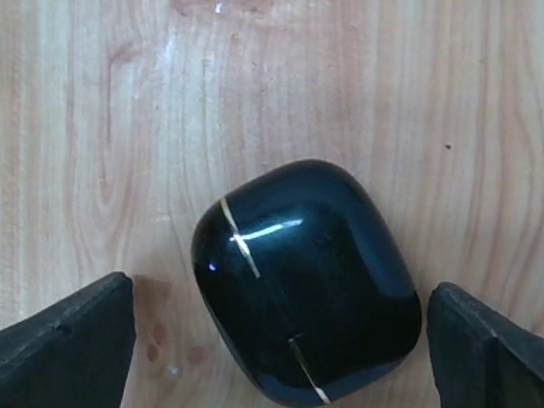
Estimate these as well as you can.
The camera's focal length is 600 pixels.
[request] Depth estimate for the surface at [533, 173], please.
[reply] I'd say 14.7 centimeters.
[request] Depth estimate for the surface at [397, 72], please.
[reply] I'd say 14.9 centimeters.
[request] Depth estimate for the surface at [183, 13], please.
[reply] I'd say 15.2 centimeters.
